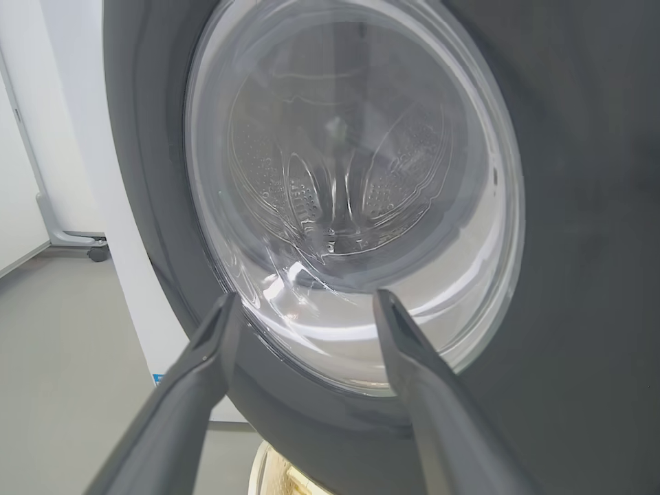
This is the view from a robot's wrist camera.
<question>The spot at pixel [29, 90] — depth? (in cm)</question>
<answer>81.9 cm or so.</answer>
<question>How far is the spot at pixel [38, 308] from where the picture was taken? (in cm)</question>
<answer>I'd estimate 81.6 cm.</answer>
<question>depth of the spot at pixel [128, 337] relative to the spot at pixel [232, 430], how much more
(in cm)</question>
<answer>17.3 cm farther.</answer>
